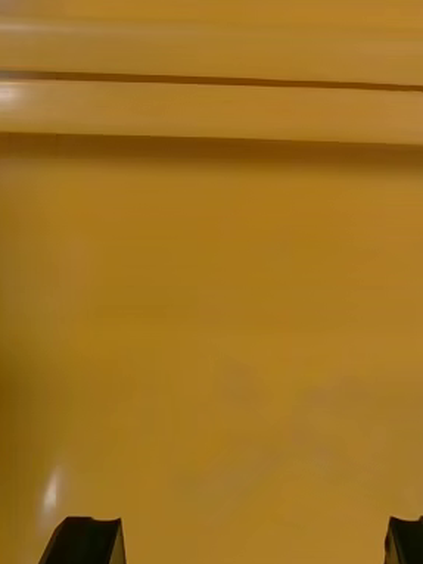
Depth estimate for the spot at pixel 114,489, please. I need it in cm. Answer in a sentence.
I'd estimate 28.1 centimeters.

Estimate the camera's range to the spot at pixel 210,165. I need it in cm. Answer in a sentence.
That's 23.5 centimeters.

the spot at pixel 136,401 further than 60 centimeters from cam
nope

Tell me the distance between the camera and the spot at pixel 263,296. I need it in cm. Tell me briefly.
Around 24.9 centimeters.

